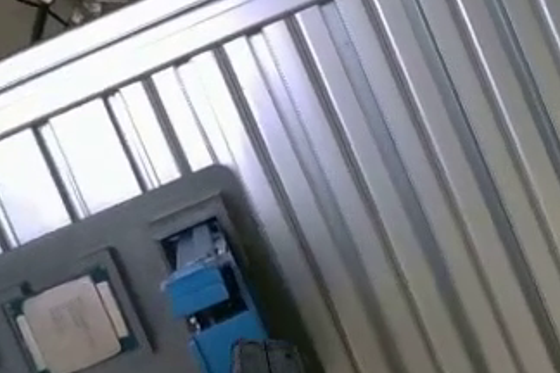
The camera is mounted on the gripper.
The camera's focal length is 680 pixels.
Input: Robot gripper fingers open to 0.03 m: is the small square silver chip narrow enough to fit between them?
Output: no
Input: The small square silver chip doesn't move. Which way, right or left, does the disk need to travel in the image to reach it?
Output: left
Input: Quick one: is the disk farther from the lens than the small square silver chip, or closer?
Output: closer
